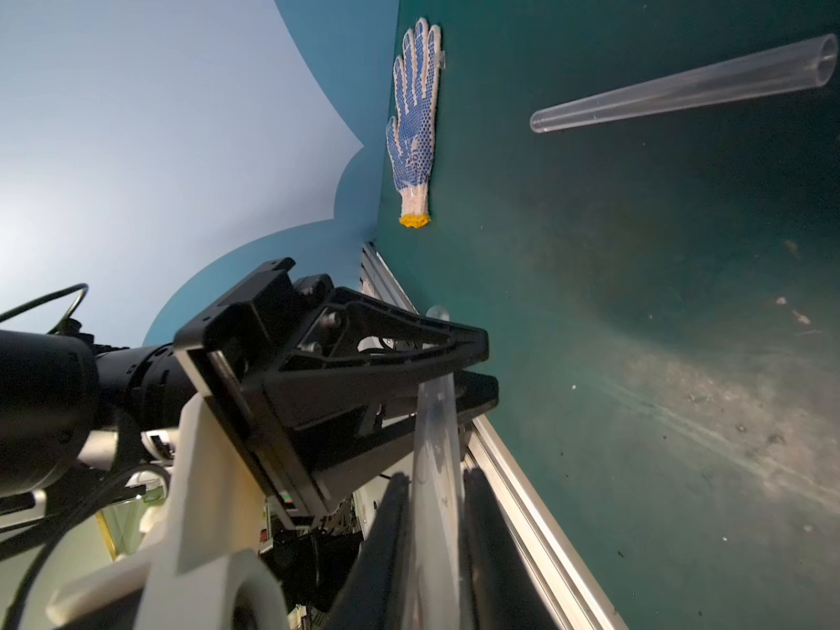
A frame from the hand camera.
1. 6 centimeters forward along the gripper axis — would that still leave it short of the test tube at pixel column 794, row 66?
Yes.
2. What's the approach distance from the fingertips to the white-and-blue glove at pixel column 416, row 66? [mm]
Looks like 402 millimeters.
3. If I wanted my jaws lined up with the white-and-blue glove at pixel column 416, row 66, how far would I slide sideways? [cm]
For the white-and-blue glove at pixel column 416, row 66: 1.9 centimeters left.
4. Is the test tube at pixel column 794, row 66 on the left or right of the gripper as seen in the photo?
Looks like right.
